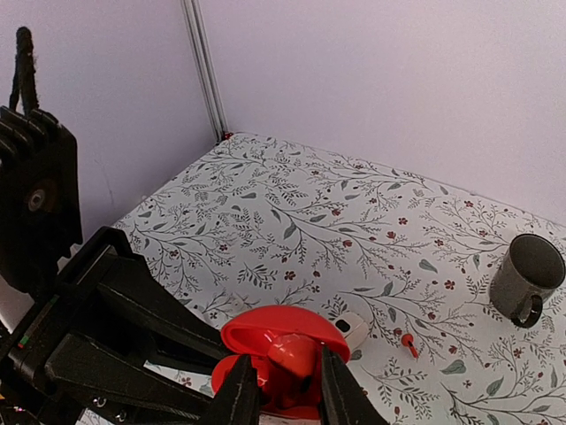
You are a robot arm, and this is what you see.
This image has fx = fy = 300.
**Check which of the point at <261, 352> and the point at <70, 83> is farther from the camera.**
point at <70, 83>

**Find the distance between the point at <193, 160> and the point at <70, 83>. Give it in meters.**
0.404

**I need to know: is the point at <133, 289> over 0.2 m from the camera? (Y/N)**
N

